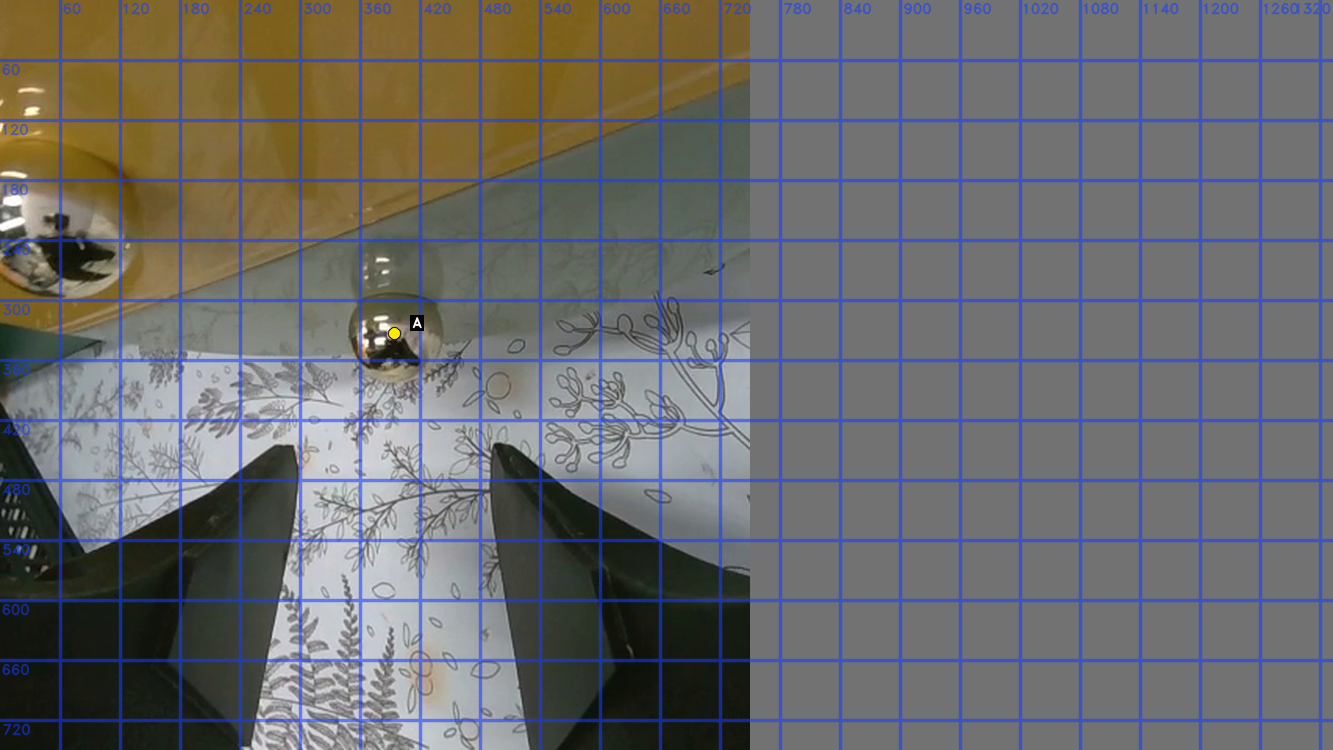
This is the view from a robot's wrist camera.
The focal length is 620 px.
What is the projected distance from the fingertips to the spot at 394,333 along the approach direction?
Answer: In the gripper's forward direction, the gap from the tips to the spot at 394,333 measures 17 mm.
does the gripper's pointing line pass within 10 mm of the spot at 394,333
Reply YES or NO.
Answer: NO.
